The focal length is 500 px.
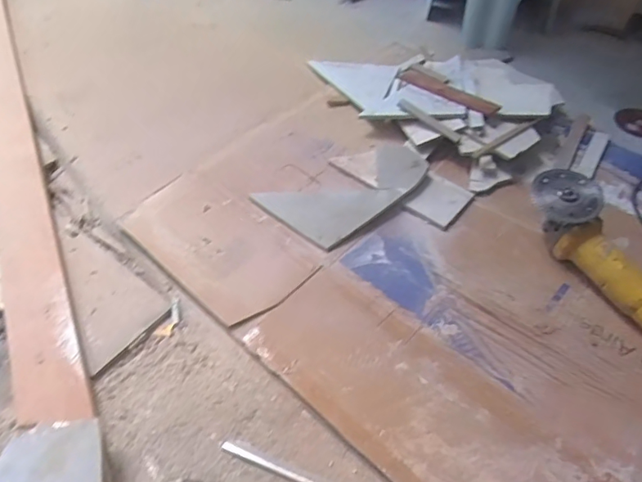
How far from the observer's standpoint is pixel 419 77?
1.004 m

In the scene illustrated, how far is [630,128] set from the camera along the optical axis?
99.5 cm

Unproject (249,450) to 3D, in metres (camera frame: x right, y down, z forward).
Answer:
(-0.090, 0.263, 0.621)

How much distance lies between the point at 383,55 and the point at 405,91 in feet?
0.659

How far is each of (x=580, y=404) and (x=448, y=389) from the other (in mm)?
166

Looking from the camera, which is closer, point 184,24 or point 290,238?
point 290,238

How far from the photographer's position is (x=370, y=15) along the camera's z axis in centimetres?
131.5

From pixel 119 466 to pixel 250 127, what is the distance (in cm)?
61.9

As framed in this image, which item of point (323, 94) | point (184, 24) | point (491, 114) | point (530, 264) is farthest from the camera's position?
point (184, 24)

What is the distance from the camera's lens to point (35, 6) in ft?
4.220

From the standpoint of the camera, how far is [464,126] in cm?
90.2

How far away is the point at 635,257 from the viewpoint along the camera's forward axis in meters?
0.786

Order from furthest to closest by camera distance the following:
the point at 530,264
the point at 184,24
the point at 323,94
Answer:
the point at 184,24 → the point at 323,94 → the point at 530,264

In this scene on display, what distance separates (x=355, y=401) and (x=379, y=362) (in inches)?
2.69

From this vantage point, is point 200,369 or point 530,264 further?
point 530,264

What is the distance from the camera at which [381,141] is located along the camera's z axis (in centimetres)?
92.3

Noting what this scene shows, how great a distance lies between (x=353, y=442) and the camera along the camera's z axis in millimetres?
609

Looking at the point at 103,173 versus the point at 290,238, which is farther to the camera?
the point at 103,173

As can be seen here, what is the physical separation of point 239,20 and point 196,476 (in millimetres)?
1023

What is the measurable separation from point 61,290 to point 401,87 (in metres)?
0.709

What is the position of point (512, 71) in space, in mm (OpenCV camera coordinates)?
(399, -353, 1032)

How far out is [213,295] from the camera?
29.32 inches

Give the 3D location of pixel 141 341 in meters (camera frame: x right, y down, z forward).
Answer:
(-0.261, 0.146, 0.725)
